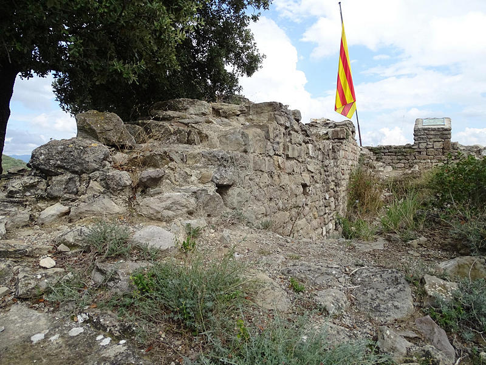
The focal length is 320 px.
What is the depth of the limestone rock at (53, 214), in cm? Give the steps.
Opposite edges: (36, 222), (68, 206)
Real span ~ 28.8 cm
Span in pixels = sqrt((68 - 36)**2 + (222 - 206)**2) = 36 px
Distance from the camera = focal length * real span / span in pixels = 320 * 28.8 / 36 = 256.0 cm
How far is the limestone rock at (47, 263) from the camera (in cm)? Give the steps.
Opposite edges: (38, 263), (55, 263)
Real span ~ 11.4 cm
Span in pixels = 55 - 38 = 17 px
Distance from the camera = focal length * real span / span in pixels = 320 * 11.4 / 17 = 214.6 cm
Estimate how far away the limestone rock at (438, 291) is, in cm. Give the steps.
Opposite edges: (423, 288), (457, 288)
Real span ~ 23.8 cm
Span in pixels = 457 - 423 = 34 px
Distance from the camera = focal length * real span / span in pixels = 320 * 23.8 / 34 = 224.0 cm
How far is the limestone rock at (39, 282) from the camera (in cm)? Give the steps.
Opposite edges: (16, 277), (64, 274)
Real span ~ 29.6 cm
Span in pixels = sqrt((64 - 16)**2 + (277 - 274)**2) = 48 px
Distance from the camera = focal length * real span / span in pixels = 320 * 29.6 / 48 = 197.3 cm
